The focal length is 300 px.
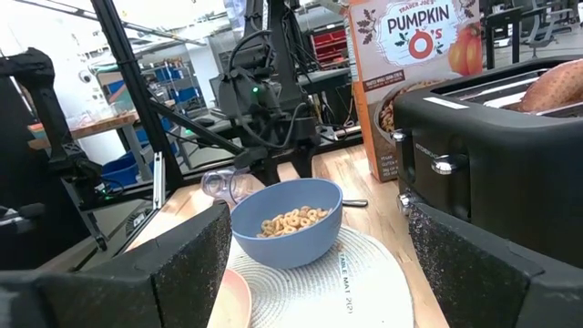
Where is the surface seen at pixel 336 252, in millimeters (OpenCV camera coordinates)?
(56, 112, 377)

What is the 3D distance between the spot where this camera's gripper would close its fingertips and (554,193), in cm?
17.1

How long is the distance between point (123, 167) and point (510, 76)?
291.8 cm

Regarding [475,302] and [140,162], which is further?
[140,162]

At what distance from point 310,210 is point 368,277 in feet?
0.412

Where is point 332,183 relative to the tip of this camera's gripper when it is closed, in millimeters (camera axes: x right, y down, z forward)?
(44, 6, 291)

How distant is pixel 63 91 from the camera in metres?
3.514

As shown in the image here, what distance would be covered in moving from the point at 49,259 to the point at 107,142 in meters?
1.258

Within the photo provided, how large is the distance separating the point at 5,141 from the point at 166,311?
288.3 centimetres

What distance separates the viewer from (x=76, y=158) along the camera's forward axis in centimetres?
75.6

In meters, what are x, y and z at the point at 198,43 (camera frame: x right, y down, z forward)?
(-1.456, -1.871, 4.495)

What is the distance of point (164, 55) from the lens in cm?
443.4

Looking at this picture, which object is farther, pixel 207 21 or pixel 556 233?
pixel 207 21

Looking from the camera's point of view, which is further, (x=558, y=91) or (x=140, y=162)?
(x=140, y=162)

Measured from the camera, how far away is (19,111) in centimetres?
223.9

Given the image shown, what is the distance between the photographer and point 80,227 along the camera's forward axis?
272.4 centimetres

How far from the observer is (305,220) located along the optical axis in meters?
0.379

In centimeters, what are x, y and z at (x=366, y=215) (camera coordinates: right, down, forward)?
(11.2, 7.6, 44.8)

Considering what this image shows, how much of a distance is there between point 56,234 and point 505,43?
17.566 feet

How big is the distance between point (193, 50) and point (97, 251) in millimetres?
3152

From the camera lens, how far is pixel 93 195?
813 millimetres

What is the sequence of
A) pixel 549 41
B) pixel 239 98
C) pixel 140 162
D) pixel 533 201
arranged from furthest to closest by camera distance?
pixel 549 41 > pixel 140 162 > pixel 239 98 > pixel 533 201

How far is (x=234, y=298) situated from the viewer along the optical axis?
33.0 centimetres

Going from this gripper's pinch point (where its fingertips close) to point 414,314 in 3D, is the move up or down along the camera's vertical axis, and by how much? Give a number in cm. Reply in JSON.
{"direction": "down", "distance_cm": 11.8}

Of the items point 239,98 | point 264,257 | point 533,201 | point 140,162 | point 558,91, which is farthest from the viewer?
point 140,162

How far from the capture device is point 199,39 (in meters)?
4.515

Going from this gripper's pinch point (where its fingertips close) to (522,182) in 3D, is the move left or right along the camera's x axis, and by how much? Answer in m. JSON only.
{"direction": "right", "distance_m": 0.139}
